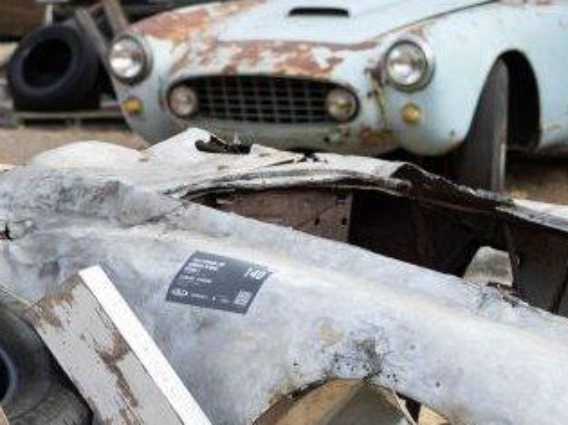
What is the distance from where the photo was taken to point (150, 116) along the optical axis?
1206 centimetres

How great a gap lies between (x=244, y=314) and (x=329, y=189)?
3.41ft

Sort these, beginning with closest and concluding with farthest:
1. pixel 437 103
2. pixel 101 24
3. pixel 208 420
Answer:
pixel 208 420
pixel 437 103
pixel 101 24

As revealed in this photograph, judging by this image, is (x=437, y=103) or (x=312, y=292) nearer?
(x=312, y=292)

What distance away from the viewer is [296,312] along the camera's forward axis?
4714mm

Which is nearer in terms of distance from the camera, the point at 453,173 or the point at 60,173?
the point at 60,173

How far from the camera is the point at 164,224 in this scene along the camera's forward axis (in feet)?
17.0

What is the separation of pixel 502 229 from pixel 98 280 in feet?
4.83

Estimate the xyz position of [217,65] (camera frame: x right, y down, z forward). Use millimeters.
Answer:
(-353, -778, 11627)

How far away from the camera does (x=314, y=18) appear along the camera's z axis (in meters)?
12.0

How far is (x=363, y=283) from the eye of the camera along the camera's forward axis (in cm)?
486

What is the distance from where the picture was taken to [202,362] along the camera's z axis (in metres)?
4.78

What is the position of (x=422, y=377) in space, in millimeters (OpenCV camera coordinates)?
(283, 337, 4513)

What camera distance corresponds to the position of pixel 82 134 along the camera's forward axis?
15294 mm

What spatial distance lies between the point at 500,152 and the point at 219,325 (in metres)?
7.14

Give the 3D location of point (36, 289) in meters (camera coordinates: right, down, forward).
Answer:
(-0.59, 0.18, 5.26)

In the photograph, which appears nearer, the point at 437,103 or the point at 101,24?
the point at 437,103

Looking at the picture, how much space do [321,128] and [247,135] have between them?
1.40 feet

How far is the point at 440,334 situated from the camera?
458cm

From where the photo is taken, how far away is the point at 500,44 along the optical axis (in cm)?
1179

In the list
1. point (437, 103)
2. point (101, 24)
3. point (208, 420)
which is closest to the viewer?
point (208, 420)

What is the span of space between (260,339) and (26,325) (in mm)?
584

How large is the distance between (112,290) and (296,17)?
739 centimetres
